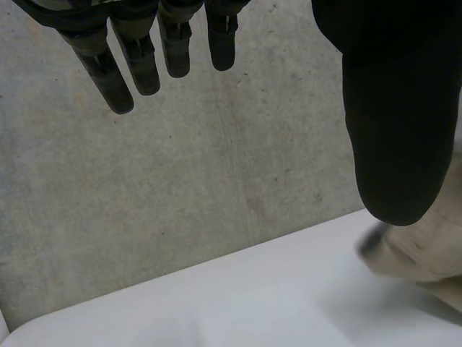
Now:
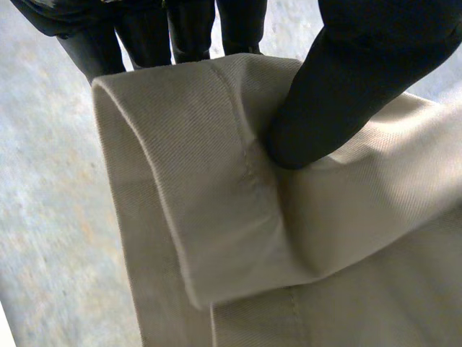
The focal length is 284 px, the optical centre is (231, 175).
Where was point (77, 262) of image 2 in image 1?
[20, 64]
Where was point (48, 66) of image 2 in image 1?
out of view
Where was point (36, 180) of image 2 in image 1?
out of view
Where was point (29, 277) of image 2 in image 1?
out of view
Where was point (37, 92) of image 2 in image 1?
out of view
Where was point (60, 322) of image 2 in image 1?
out of view
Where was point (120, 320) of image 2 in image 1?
[66, 145]
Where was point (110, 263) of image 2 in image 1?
[61, 78]
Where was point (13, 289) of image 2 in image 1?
out of view
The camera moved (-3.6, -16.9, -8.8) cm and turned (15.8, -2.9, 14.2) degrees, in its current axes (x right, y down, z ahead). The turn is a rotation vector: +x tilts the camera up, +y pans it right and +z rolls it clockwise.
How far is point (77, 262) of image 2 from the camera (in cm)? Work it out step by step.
In image 1: (20, 64)
Lens distortion: small
Corrected for the turn = (20, 64) rotated by (-15.8, 2.9, -14.2) degrees = (40, 197)
Parallax in y = 197 - 262 = -65 px
Pixels from centre = 197 - 175 = 22 px
Depth = (focal length * move down - pixels from centre * move ahead) / parallax = (284 * (-16.9) - 22 * (-8.8)) / (-65) = (-4799.6 - (-193.6)) / (-65) = -4606 / (-65) = 70.9 cm
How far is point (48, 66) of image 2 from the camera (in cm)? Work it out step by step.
In image 1: out of view, so can't triangulate
Depth by eye ≈ 79.4 cm
